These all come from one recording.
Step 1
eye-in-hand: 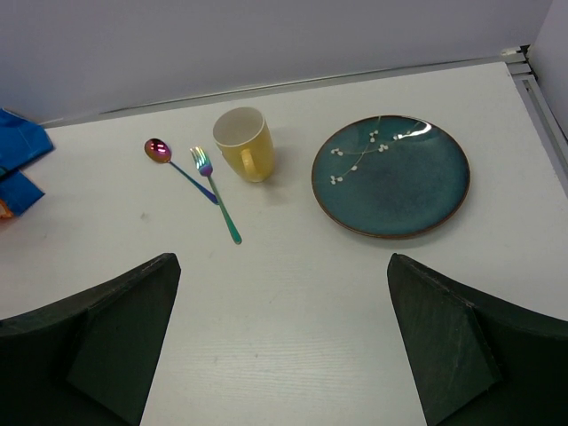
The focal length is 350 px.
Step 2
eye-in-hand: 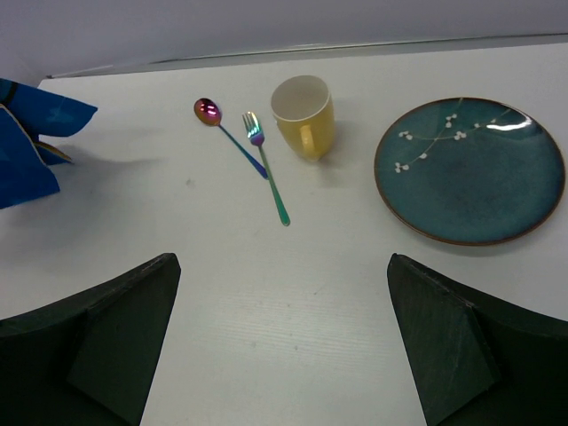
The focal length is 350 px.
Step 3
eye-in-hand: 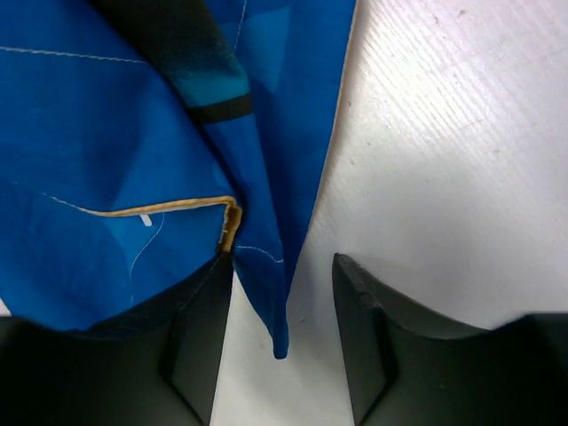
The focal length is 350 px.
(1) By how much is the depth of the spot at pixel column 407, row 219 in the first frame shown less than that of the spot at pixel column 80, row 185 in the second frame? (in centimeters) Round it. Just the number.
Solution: 16
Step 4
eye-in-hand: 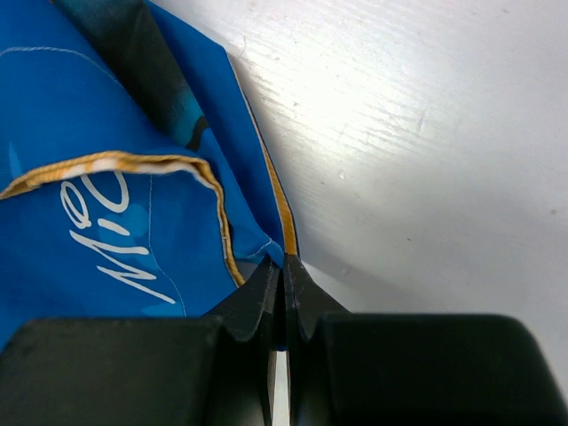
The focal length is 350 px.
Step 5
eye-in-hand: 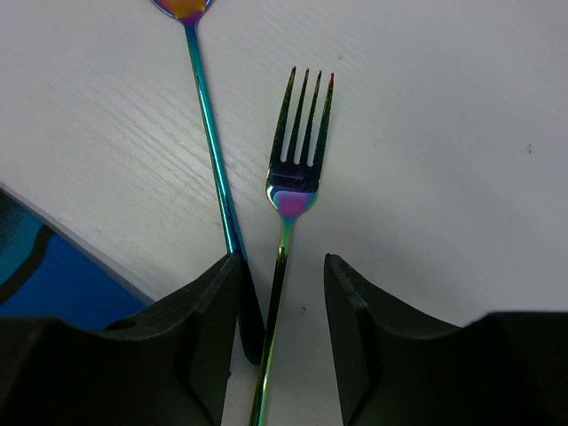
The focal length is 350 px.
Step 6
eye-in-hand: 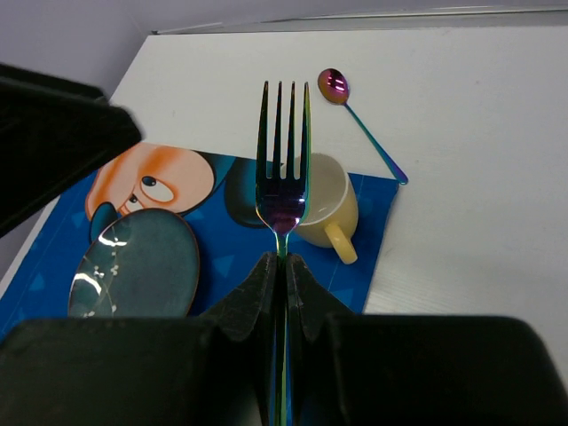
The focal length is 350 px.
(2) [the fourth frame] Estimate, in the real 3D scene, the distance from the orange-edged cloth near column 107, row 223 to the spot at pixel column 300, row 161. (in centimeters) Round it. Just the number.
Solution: 10
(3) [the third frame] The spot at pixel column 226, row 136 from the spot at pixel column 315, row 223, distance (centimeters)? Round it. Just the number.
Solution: 5
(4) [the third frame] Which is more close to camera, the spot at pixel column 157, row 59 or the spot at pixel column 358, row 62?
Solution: spot at pixel column 157, row 59
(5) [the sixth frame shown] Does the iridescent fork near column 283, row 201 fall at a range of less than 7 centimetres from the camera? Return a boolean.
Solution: false
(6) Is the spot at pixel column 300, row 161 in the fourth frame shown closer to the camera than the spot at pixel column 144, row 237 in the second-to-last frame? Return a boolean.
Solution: false
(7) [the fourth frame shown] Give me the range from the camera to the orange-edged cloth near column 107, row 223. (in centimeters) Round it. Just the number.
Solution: 17
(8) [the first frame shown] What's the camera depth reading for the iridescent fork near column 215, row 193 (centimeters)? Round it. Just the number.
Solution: 57
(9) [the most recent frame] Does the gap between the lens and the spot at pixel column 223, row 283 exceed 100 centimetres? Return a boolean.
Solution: false
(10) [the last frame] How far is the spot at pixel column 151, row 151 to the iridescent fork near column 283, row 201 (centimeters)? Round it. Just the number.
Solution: 51
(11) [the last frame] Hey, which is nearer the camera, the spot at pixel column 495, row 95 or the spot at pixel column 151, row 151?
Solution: spot at pixel column 495, row 95
